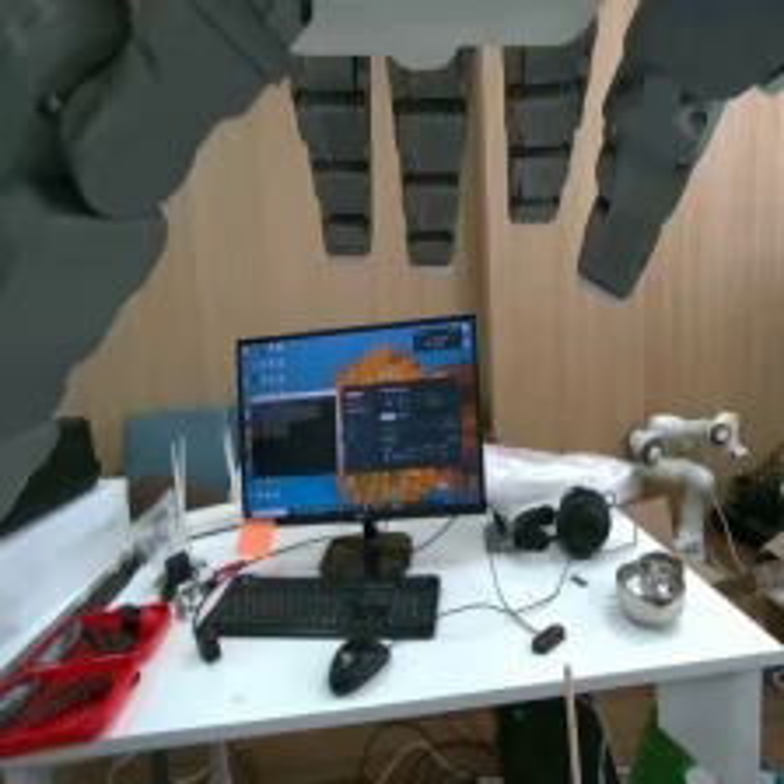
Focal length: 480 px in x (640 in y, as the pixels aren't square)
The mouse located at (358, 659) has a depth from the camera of 73.2 centimeters.
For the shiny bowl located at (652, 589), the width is 11.0 centimeters.
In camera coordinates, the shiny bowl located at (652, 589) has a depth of 79.7 centimeters.
